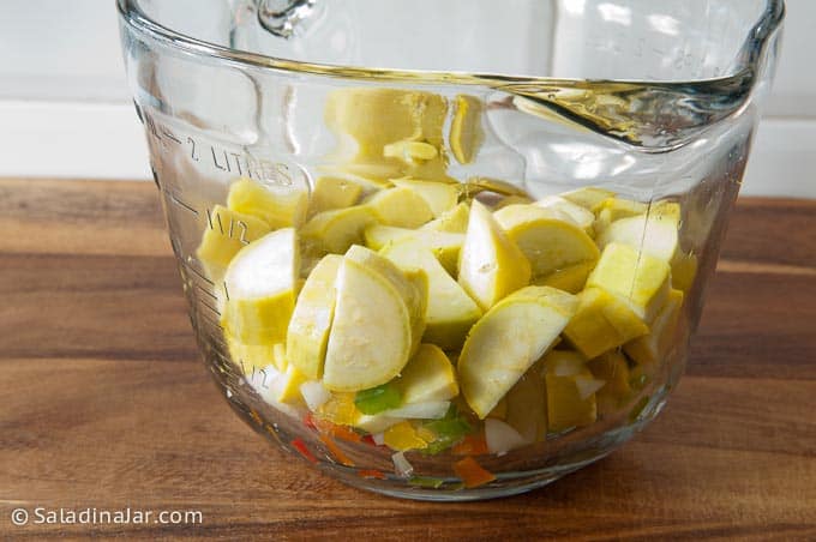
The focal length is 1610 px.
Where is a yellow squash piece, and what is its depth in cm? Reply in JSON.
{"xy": [372, 321], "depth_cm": 47.1}
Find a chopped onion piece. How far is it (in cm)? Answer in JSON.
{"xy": [421, 410], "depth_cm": 48.4}
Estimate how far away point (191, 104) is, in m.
0.491
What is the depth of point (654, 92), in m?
0.456
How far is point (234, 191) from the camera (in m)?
0.501
